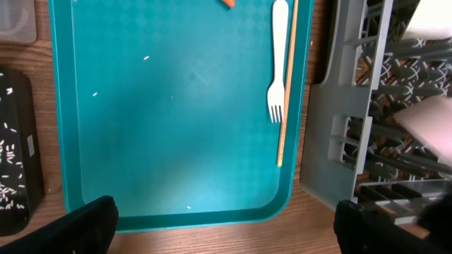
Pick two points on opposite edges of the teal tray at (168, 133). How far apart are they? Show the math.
Physical span ≈ 30.2 cm
Opposite edges: (58, 116), (300, 116)
Span in the image = 300 - 58 = 242 px
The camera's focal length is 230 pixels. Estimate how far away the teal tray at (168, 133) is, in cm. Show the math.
Depth = focal length * physical span / span in the image = 230 * 30.2 / 242 = 28.7 cm
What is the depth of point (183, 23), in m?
0.280
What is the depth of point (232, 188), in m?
0.336
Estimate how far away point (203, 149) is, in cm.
31.5
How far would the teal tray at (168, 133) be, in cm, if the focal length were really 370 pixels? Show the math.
Depth = focal length * physical span / span in the image = 370 * 30.2 / 242 = 46.2 cm
